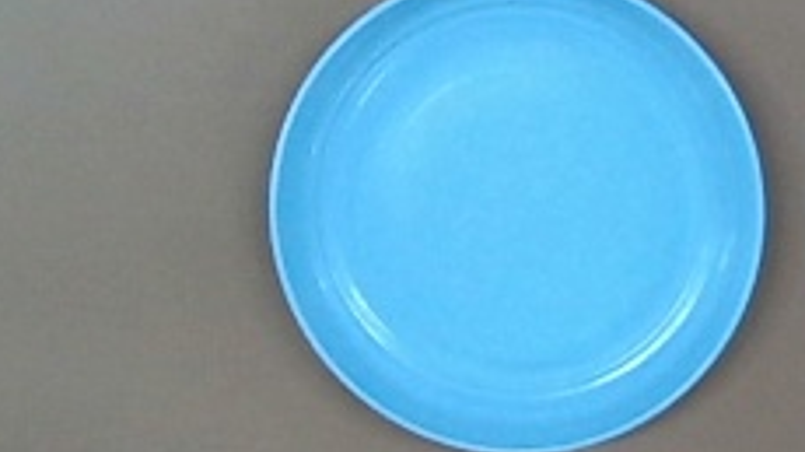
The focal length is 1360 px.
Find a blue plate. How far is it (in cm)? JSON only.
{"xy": [516, 173], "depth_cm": 56.2}
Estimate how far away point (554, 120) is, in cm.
55.9
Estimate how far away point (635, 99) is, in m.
0.556
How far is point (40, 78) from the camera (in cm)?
56.5
